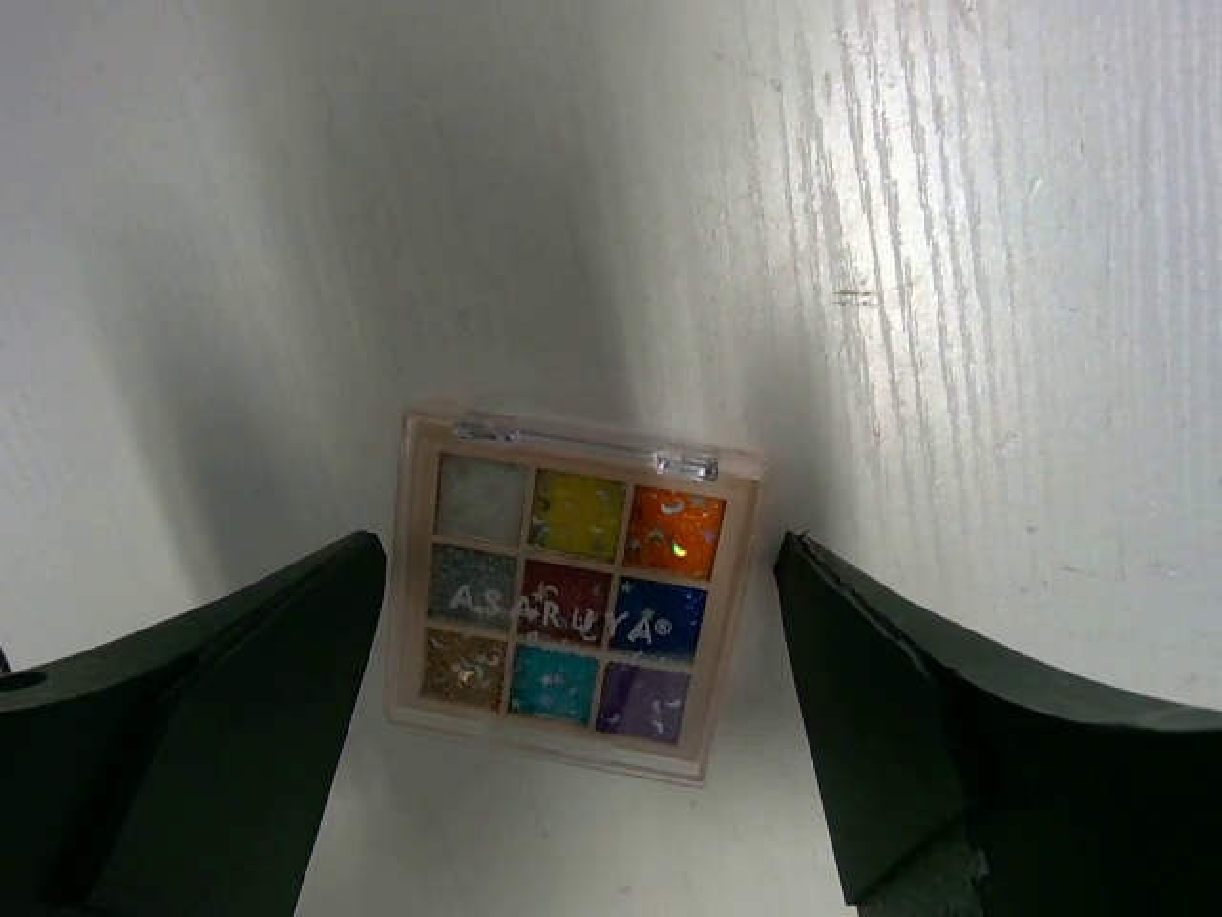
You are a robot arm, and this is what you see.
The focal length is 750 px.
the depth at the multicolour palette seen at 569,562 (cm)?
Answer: 15.1 centimetres.
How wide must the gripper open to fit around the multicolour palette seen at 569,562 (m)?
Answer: 0.071 metres.
